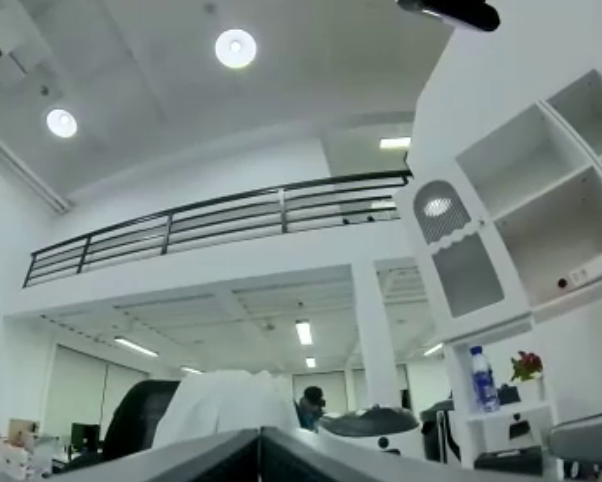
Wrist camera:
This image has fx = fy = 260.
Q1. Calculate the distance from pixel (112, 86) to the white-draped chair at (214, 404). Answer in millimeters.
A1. Approx. 4817 millimeters.

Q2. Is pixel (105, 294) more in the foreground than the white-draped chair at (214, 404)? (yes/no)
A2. No.

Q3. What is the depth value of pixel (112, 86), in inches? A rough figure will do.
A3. Approx. 129 inches.

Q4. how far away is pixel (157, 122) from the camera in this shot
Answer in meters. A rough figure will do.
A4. Approx. 3.92 meters.

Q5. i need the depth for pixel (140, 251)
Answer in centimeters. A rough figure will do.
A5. Approx. 315 centimeters.

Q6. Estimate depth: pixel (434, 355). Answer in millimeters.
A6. Approx. 5128 millimeters.

